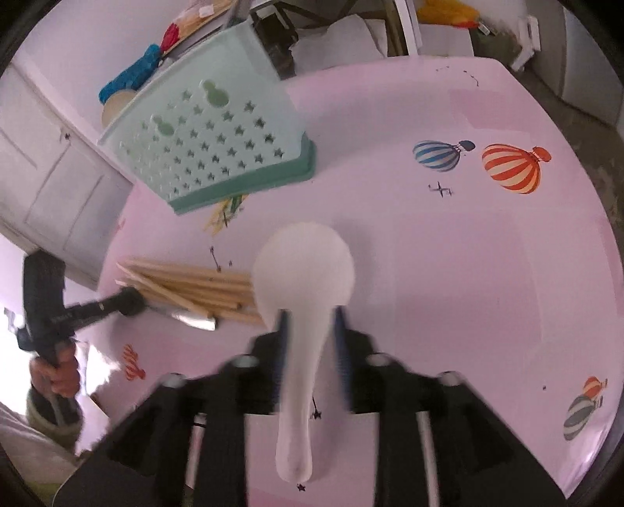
point x=469, y=156 to point x=471, y=224 depth separation: 2.2 cm
nearer to lens (point x=378, y=105 / point x=190, y=107): point x=190, y=107
depth reading for point x=296, y=88: 31.0 cm
point-to-point distance point x=471, y=224–point x=469, y=156: 7.1 cm
